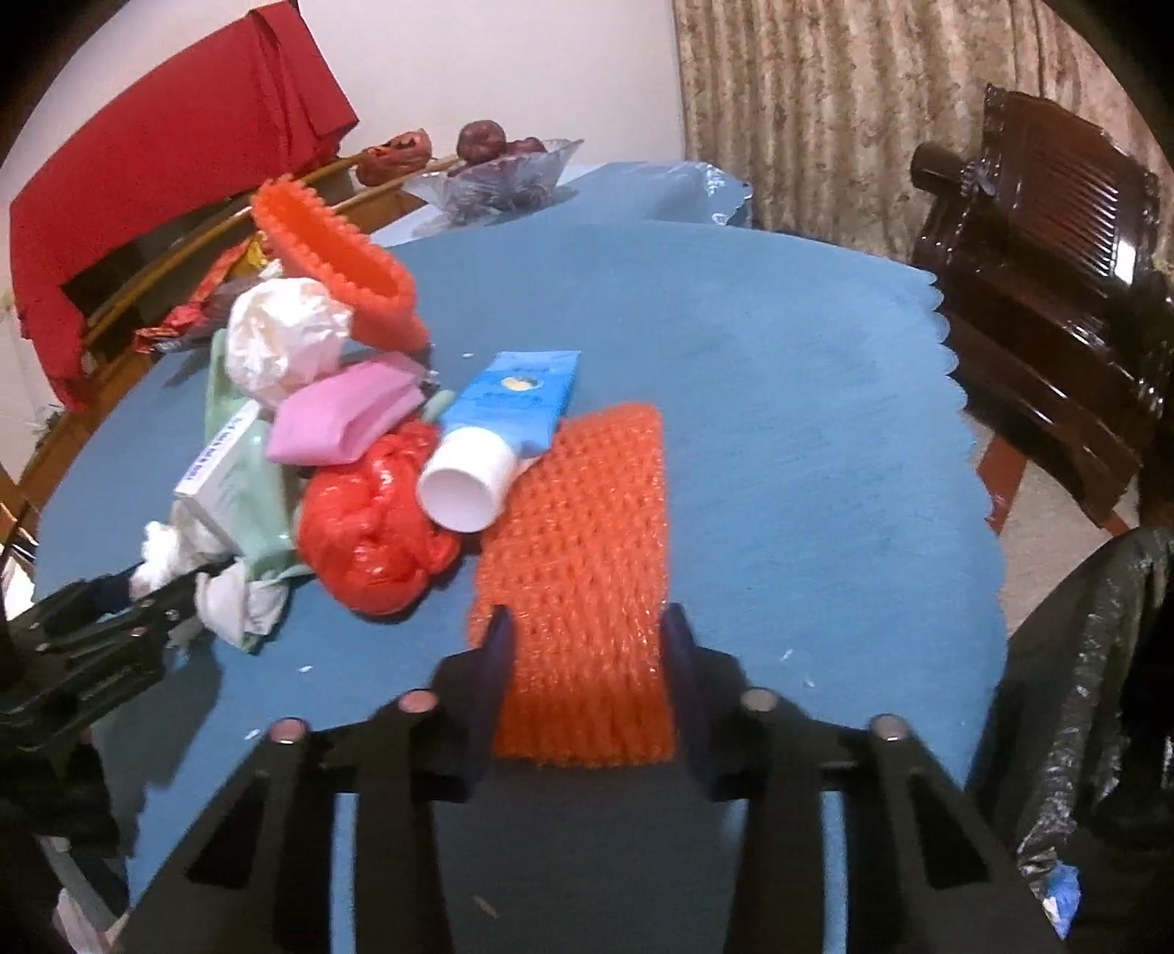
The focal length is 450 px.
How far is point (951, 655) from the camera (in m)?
0.11
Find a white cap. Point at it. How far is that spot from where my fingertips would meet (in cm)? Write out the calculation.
Where the fingertips would meet: pixel (590, 625), depth ≈ 12.9 cm
White cap: pixel (469, 478), depth ≈ 13.2 cm
Forward = object depth - fingertip depth = 13.2 - 12.9 = 0.3 cm
Right of the fingertips ≈ -3.6 cm
Down from the fingertips ≈ -4.3 cm
Straight-line distance = sqrt(forward^2 + right^2 + down^2) = sqrt(0.3^2 + (-3.6)^2 + (-4.3)^2) = 5.6 cm
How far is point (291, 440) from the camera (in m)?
0.13
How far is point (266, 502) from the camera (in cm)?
14.1
